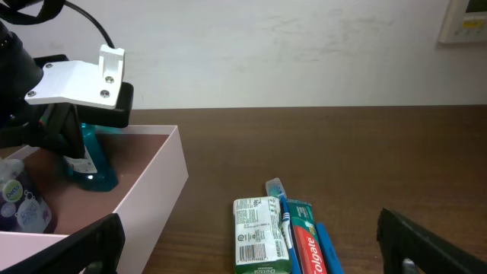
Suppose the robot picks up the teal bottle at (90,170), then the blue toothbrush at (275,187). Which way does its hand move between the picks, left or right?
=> right
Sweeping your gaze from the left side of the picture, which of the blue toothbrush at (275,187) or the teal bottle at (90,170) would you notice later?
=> the blue toothbrush
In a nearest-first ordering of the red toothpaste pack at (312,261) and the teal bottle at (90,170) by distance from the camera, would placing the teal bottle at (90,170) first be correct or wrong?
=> wrong
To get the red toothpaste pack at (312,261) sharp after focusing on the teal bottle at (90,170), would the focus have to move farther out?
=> no
